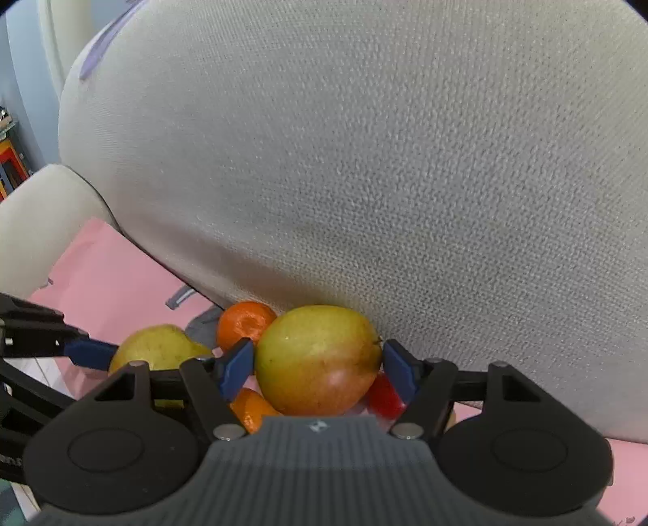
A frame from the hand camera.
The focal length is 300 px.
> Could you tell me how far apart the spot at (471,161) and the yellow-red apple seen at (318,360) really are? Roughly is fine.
101 mm
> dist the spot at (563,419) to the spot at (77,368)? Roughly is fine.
253 mm
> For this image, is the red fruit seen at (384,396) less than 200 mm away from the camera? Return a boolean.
True
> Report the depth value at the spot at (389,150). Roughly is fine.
117 mm
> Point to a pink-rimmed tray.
Not in the image
